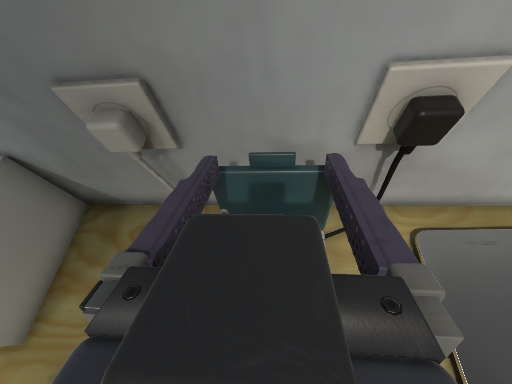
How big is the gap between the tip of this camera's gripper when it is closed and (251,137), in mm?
87

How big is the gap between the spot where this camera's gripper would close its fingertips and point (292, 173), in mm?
31

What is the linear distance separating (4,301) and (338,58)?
18.99 inches

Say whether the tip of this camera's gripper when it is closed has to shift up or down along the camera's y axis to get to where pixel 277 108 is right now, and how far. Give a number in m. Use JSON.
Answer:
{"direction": "up", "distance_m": 0.058}

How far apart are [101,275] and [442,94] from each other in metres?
0.250

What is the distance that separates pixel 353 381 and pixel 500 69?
0.777 feet

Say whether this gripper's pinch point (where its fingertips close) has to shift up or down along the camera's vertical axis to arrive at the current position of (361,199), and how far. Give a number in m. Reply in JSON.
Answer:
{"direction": "down", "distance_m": 0.025}

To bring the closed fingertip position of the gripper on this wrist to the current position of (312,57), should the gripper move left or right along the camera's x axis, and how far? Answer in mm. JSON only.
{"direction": "right", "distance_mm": 31}

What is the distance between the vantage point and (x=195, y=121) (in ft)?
0.743

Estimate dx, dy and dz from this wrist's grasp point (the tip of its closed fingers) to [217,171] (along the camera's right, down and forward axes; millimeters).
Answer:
(-40, 5, 1)

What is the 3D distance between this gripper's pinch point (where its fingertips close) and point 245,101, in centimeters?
7.5

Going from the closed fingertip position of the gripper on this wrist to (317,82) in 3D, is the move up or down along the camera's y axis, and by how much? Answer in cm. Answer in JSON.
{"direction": "up", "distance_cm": 7.0}

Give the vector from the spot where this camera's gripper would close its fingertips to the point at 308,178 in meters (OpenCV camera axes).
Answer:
(0.035, 0.009, 0.025)

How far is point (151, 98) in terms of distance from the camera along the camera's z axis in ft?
0.653

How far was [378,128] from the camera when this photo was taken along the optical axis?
210 millimetres

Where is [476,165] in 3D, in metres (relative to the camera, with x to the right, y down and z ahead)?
(0.267, -0.032, 0.265)

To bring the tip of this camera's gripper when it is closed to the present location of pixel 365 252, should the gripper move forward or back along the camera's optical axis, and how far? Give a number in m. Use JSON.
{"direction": "back", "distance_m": 0.081}

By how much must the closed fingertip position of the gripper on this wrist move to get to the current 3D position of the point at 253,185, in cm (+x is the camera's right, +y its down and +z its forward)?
(-1.3, 1.5, 3.8)

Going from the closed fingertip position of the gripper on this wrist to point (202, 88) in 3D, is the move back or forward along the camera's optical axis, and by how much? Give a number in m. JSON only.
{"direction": "forward", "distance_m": 0.025}

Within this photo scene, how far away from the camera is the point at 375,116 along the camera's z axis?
198mm
